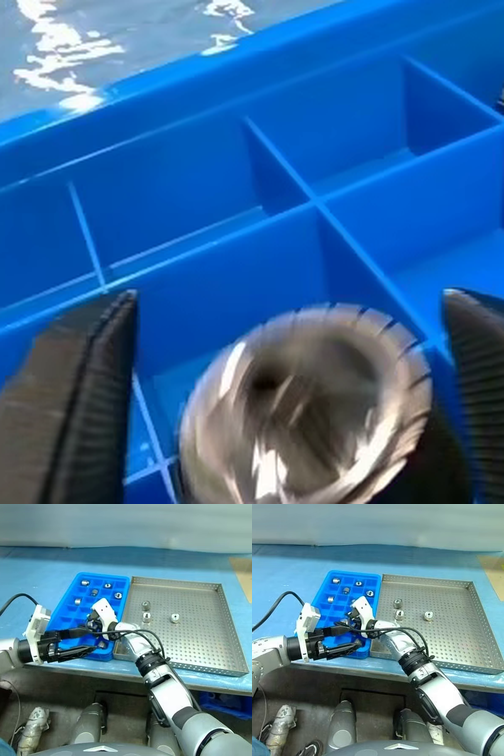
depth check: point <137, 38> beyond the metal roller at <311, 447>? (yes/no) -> Yes
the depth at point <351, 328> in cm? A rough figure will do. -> 10 cm
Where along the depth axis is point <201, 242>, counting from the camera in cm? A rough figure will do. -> 20 cm
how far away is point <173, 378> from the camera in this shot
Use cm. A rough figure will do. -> 17 cm
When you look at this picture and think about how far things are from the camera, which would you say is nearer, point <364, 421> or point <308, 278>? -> Point <364, 421>
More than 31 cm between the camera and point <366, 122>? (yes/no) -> No
